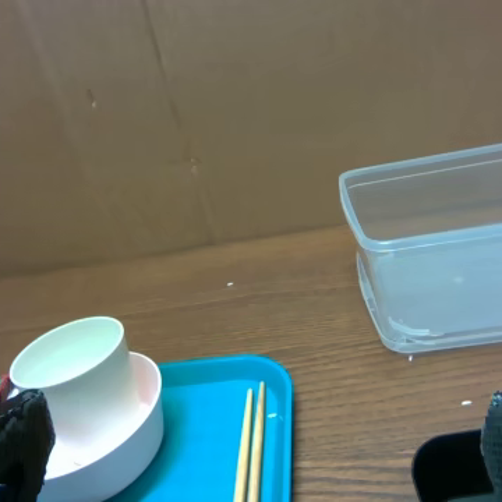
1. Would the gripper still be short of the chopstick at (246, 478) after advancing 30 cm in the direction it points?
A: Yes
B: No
B
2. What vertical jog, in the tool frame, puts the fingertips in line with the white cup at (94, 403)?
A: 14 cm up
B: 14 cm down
B
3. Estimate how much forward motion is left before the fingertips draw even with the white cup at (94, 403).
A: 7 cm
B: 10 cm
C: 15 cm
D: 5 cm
C
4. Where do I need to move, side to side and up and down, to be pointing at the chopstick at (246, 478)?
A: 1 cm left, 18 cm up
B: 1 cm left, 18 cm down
B
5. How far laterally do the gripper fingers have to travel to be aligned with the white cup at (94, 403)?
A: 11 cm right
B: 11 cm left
B
